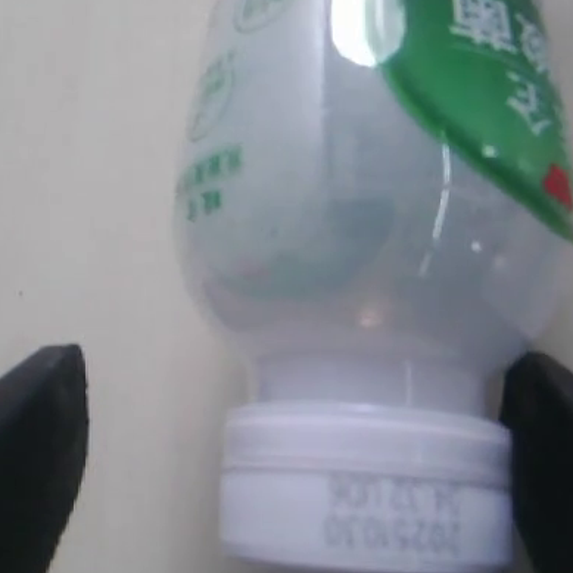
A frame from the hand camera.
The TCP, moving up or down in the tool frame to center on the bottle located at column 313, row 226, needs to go 3.7 cm up.
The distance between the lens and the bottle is 9.2 cm.
